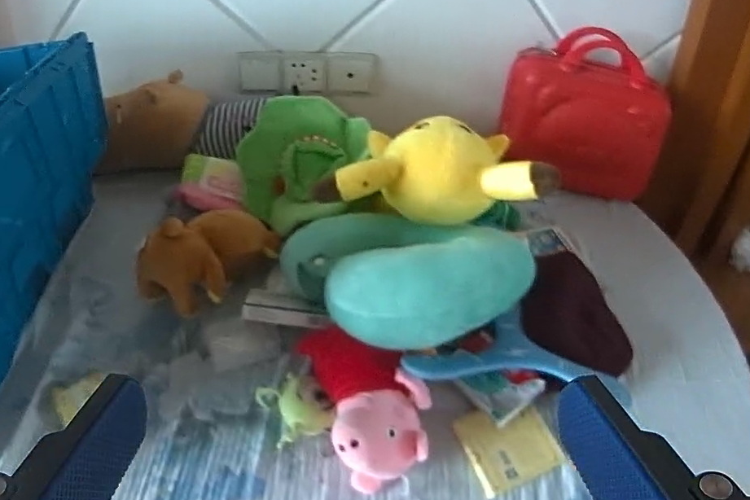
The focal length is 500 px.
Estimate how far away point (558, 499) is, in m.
0.461
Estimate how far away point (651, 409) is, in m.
0.543
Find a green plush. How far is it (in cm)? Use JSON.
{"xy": [302, 137], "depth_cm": 68.6}
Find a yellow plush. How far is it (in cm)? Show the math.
Position in the image: (437, 173)
Edges: (428, 223), (455, 120)
Span in pixels = sqrt((455 - 428)**2 + (223 - 120)**2) = 106 px
Physical span ~ 12.3 cm
Depth = focal length * physical span / span in pixels = 500 * 12.3 / 106 = 58.0 cm
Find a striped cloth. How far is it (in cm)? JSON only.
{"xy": [225, 122], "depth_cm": 81.2}
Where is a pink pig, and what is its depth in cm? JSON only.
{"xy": [379, 438], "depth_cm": 43.8}
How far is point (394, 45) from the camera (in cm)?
87.1
